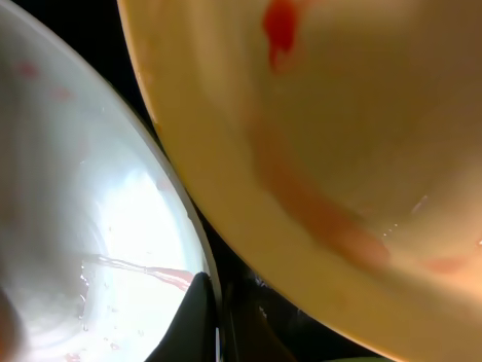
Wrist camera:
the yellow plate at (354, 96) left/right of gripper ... right
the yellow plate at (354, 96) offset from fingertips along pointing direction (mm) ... 8
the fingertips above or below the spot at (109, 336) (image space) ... above
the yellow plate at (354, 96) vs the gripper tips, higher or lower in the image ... higher
